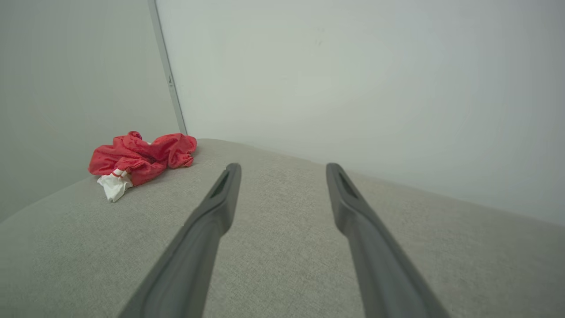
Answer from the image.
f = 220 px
In camera coordinates, the point at x=412, y=126 has a depth of 0.504 m.
The z-distance from the camera to the point at x=485, y=151 is 0.442 m.
The point at x=92, y=254 lies at a distance from the point at x=412, y=126 of about 0.637 m.
Measured from the camera, the point at x=466, y=294 is 0.196 m away.
In camera coordinates, the point at x=250, y=237 has a depth of 0.276 m.
The photo places the point at x=92, y=254 at a depth of 0.273 m.
